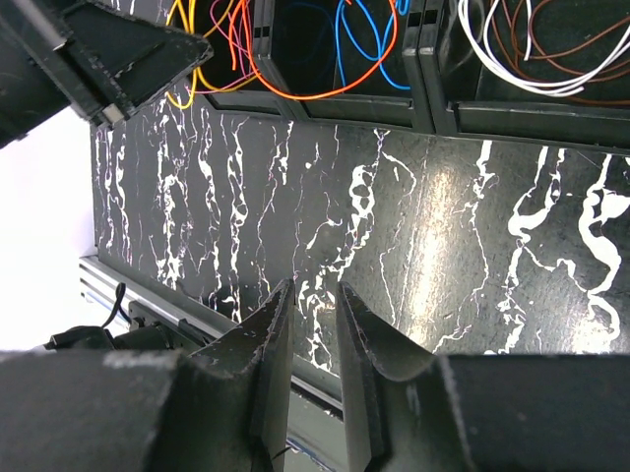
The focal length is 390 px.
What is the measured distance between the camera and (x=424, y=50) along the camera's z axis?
200 millimetres

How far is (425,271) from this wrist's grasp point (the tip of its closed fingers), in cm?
17.5

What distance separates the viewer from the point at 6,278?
0.65 metres

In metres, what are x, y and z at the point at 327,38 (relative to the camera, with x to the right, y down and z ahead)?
(0.007, -0.164, 0.311)

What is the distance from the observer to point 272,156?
386 millimetres

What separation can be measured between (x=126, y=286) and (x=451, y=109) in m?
0.57

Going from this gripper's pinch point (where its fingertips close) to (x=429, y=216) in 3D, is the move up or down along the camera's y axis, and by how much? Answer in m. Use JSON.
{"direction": "up", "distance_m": 0.037}

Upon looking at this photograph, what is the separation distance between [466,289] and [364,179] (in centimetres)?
11.9

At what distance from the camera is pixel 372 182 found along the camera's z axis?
1.050ft

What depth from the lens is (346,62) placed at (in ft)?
1.03

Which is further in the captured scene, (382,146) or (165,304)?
(165,304)

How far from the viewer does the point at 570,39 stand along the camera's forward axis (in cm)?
22.1

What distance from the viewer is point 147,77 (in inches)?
9.77

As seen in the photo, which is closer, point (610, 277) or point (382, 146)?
point (610, 277)

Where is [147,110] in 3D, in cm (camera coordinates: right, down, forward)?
(-23.2, -17.6, 51.8)

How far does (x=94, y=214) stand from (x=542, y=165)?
0.68 meters

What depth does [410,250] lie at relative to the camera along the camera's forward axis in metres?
0.31

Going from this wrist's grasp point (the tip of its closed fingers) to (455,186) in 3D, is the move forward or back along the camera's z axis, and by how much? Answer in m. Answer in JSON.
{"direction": "forward", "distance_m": 0.130}

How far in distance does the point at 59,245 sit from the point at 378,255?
2.115ft

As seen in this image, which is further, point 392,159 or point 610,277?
point 392,159

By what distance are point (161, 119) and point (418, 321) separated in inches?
16.04

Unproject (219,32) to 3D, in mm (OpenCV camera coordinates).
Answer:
(-92, -192, 354)

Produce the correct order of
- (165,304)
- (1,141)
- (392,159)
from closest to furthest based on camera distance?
(1,141) < (392,159) < (165,304)

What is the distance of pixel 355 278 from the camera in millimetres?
343

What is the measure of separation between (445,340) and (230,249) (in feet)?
0.85

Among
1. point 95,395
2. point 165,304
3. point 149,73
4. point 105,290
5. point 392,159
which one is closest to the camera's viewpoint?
point 95,395

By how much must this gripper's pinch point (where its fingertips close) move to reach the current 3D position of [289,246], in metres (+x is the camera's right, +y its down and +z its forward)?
(-0.027, -0.013, 0.239)
